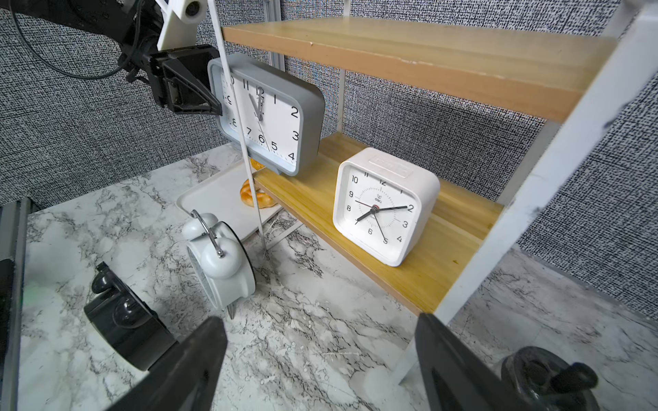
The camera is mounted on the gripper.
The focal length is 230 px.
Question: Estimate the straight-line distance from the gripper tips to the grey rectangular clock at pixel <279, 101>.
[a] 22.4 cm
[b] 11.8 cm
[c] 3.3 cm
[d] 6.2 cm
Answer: [a]

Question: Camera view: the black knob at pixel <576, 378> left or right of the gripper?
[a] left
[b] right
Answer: [b]

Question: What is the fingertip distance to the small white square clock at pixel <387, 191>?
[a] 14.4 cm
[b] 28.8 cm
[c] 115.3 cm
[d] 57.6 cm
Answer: [a]

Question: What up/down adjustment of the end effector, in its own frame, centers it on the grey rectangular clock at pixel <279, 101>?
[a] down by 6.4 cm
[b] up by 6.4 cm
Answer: [b]

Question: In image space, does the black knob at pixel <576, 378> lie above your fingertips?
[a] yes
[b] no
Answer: [b]

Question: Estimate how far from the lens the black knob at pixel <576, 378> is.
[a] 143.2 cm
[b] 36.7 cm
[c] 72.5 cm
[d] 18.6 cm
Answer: [d]

